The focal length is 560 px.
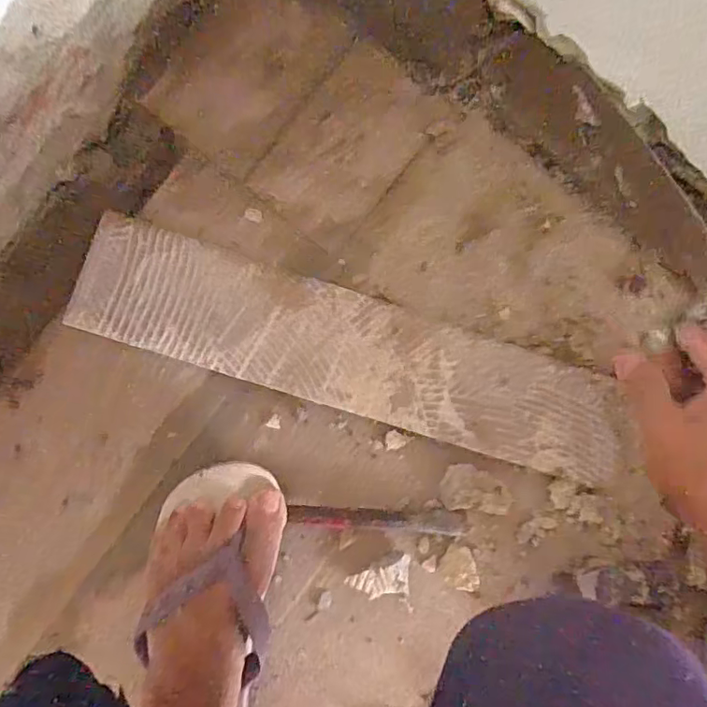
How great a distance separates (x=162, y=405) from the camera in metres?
0.458

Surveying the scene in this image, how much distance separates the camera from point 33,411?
1.468 ft

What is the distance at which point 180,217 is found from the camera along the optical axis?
45.4 cm

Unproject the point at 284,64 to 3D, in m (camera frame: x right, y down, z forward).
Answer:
(-0.056, -0.236, 0.453)

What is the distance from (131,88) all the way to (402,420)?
33.9cm

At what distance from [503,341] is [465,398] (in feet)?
0.201

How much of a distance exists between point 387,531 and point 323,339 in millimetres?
173

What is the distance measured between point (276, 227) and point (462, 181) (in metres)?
0.162

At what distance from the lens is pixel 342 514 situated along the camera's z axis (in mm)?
469

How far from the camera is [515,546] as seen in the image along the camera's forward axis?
1.583ft

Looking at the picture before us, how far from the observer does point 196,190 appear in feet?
1.511

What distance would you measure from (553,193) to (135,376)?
15.15 inches

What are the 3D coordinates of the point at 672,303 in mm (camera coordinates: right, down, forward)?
(274, -43, 477)

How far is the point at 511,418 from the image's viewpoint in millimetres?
458

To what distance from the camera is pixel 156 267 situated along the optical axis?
44.3cm

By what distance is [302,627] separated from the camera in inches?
18.30

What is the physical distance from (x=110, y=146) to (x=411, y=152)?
0.245 metres

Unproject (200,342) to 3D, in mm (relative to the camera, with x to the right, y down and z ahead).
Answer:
(-121, -9, 439)
